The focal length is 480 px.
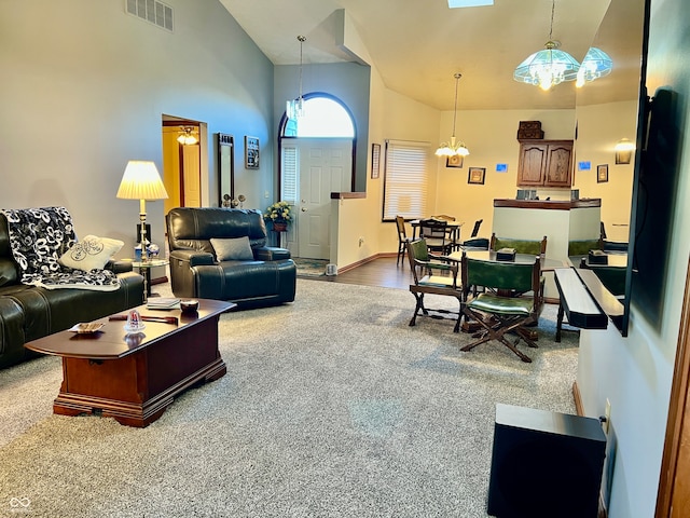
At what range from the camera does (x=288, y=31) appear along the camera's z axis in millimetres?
7496

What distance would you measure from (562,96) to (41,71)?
7.59 m

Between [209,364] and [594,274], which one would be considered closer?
[594,274]

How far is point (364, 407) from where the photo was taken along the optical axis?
9.62ft

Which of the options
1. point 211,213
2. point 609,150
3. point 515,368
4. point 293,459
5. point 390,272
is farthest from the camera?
point 390,272

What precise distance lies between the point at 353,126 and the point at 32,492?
7.02 metres

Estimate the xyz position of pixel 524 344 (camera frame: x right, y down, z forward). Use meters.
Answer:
(1.57, 0.75, 4.24)

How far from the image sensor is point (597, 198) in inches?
81.7

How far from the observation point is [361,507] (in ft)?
6.63

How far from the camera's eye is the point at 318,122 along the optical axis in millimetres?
8500

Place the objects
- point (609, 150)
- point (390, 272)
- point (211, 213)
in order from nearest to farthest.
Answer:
point (609, 150)
point (211, 213)
point (390, 272)

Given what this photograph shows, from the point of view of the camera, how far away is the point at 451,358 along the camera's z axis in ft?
12.5

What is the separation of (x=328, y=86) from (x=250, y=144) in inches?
64.2

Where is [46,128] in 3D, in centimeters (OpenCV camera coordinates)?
(-293, -128, 477)

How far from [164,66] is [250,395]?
478cm

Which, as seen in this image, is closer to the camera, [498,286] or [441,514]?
[441,514]

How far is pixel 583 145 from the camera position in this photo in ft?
7.95

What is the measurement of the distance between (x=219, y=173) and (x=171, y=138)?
8.39 ft

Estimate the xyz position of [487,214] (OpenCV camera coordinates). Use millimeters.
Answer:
(2799, -877, 9500)

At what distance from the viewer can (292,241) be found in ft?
28.9

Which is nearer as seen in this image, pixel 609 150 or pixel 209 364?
pixel 609 150

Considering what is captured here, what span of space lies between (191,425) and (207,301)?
1051 millimetres

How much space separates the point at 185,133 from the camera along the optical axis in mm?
8656
